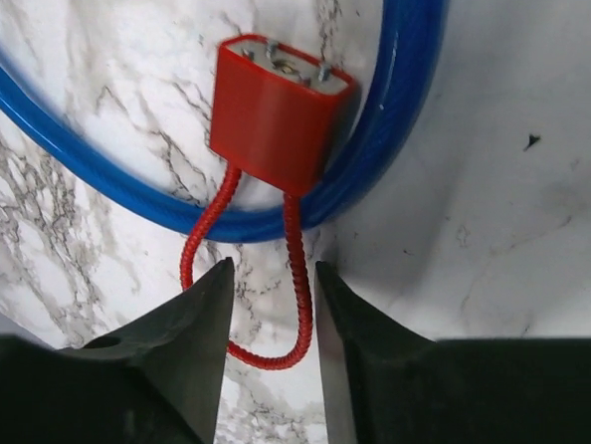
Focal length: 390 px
[INFO] nearest pick (the spot at (403, 147), the spot at (501, 73)): spot at (501, 73)
[INFO] farther of the spot at (510, 102) and the spot at (97, 227): spot at (97, 227)
[INFO] the spot at (147, 401) range from camera (millimetres): 61
[INFO] which nearer the spot at (315, 293) vs the spot at (576, 313): spot at (576, 313)
[INFO] distance the spot at (501, 73) to the spot at (403, 147) (millimetres): 29
[INFO] direct distance the spot at (97, 227)–the spot at (315, 293) (millimetres): 144
